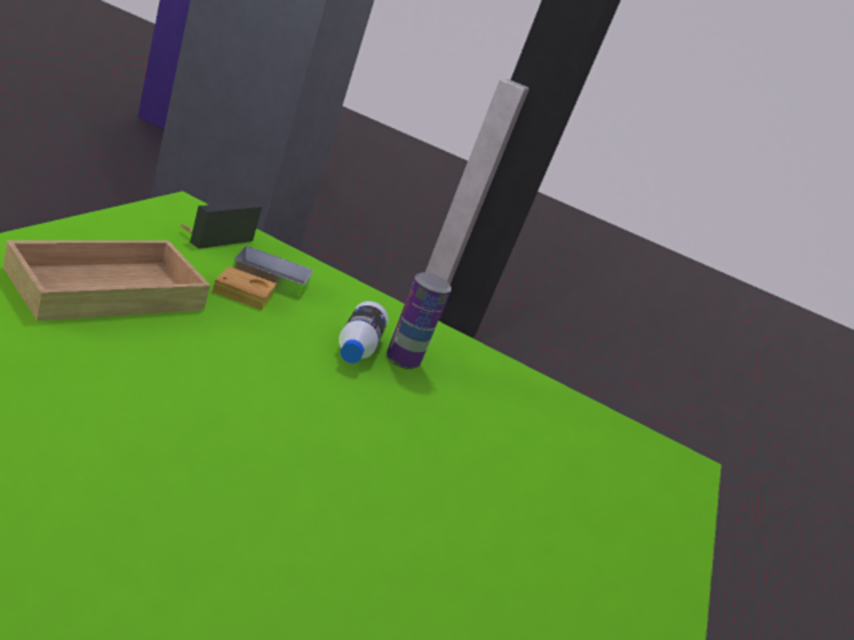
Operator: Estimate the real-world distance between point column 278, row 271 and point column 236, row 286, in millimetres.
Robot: 142 millimetres
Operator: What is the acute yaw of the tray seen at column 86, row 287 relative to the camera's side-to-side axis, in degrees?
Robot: 42°
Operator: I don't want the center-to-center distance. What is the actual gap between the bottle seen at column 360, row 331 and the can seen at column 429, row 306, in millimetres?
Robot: 14 millimetres
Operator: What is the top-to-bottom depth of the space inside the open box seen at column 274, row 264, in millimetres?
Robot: 24 millimetres
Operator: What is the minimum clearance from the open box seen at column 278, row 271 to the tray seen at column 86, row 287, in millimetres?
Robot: 97 millimetres
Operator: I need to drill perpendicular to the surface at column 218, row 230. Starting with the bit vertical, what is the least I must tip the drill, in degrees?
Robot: 90°
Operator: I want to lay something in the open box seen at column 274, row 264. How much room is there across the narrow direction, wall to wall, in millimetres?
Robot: 64 millimetres
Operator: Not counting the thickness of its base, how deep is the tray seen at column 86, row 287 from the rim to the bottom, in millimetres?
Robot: 33 millimetres
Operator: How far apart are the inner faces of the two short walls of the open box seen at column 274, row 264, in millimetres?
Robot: 111 millimetres
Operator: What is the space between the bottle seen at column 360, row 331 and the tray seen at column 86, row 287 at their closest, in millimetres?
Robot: 189 millimetres
